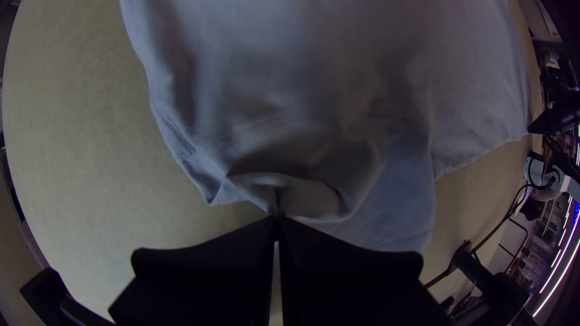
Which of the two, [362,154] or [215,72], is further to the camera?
[362,154]

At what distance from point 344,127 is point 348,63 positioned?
0.133 feet

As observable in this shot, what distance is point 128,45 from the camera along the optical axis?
95 millimetres

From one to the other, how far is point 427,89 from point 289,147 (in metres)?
0.115

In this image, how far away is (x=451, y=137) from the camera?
130 millimetres

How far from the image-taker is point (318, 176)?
128mm

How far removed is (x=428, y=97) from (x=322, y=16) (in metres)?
0.097

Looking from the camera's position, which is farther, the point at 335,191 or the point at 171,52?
the point at 335,191

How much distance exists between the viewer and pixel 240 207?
0.132 meters

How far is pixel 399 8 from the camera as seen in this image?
0.327 ft

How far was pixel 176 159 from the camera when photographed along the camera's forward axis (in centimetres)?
11.6

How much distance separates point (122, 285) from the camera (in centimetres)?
14.1

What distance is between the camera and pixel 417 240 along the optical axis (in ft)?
0.527

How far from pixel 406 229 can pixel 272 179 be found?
0.133 m

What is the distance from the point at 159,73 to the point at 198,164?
6.0 cm

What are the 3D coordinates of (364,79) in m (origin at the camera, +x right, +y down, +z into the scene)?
(0.056, -0.054, 0.116)

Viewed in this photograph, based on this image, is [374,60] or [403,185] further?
[403,185]

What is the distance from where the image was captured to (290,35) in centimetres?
10.3

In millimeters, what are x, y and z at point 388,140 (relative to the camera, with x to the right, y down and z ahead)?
(77, -17, 129)

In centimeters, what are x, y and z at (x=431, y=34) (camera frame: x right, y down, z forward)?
(12.3, -10.5, 10.6)

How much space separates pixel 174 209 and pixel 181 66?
0.299 ft
